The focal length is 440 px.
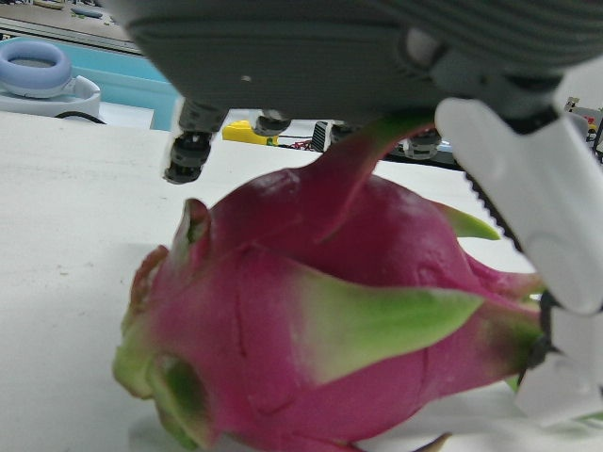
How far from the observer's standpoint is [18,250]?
0.242 metres

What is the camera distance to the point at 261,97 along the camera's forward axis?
10.2 centimetres

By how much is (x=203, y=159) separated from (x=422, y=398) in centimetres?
10.5

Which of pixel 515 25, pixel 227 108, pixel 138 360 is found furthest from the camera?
pixel 138 360

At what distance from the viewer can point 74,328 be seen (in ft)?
0.652

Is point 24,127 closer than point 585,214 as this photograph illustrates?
No

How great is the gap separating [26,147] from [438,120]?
0.398 m

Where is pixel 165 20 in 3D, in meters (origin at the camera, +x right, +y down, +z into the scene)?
(-0.025, -0.037, 0.079)

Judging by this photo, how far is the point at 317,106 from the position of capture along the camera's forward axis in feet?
0.355

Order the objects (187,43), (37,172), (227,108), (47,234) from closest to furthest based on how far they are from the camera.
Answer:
1. (187,43)
2. (227,108)
3. (47,234)
4. (37,172)

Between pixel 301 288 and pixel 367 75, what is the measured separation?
0.181ft

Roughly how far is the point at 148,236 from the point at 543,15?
0.266m

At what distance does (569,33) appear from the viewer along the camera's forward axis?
6.2 centimetres

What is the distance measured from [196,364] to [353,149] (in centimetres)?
7.4

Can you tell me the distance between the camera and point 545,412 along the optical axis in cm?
12.4

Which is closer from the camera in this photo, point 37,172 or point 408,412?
point 408,412

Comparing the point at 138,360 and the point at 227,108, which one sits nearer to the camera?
the point at 227,108

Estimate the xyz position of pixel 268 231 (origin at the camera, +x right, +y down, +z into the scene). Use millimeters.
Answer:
(-10, 2, 127)

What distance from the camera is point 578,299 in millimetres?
79

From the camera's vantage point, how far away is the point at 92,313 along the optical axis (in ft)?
0.690

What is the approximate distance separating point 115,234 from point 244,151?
0.819 ft

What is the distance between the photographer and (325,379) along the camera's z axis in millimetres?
113

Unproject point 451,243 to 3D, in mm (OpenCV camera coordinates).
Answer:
(49, 6, 142)
